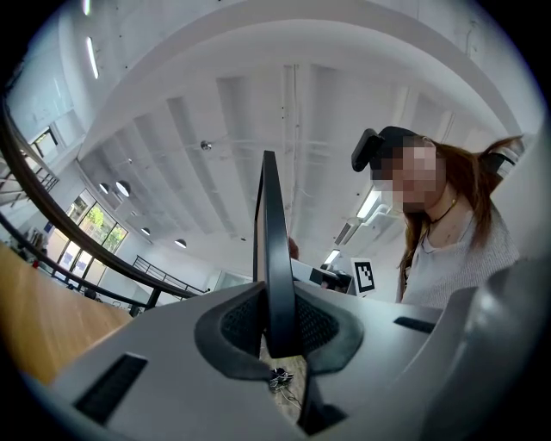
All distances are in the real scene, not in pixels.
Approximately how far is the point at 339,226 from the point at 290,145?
2.852 meters

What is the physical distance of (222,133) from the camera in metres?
2.618

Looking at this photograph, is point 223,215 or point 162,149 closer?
point 162,149

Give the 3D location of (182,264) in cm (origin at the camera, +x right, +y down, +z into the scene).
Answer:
(-518.5, 253.9, 611.6)

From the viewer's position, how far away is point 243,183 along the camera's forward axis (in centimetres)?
360.1

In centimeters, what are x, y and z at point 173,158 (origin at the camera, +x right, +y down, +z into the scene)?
(-328.6, -194.4, 334.5)

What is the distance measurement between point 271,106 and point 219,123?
1.317 metres

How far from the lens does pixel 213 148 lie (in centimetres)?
293.1

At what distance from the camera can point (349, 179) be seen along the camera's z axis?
8.801 ft

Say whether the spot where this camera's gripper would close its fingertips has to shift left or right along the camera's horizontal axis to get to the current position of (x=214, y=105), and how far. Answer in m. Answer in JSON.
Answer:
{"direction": "left", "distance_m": 1.327}

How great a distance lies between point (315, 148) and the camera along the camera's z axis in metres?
2.403

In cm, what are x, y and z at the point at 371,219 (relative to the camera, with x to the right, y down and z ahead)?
(210.2, 0.0, 248.8)

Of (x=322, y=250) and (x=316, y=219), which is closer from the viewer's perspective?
(x=316, y=219)

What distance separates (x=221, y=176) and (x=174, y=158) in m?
1.796

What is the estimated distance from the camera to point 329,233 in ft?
13.936

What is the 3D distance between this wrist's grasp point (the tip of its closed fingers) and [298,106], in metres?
2.708

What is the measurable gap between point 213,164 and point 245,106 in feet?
6.153

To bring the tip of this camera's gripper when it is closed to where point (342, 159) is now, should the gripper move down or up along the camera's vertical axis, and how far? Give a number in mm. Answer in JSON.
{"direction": "up", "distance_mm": 1296}

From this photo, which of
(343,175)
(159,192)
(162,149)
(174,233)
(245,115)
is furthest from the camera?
(174,233)

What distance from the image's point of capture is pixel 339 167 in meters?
2.550

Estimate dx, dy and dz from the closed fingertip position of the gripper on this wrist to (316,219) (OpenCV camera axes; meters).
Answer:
(1.248, -0.053, 3.805)

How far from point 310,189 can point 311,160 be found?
0.783 metres

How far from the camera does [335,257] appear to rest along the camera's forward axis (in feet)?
14.179

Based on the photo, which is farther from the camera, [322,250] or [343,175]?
[322,250]

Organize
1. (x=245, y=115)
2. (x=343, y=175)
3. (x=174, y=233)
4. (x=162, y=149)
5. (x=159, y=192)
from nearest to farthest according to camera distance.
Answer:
(x=245, y=115)
(x=343, y=175)
(x=162, y=149)
(x=159, y=192)
(x=174, y=233)

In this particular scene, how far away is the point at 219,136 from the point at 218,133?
0.086 meters

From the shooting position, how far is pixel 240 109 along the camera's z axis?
2119 mm
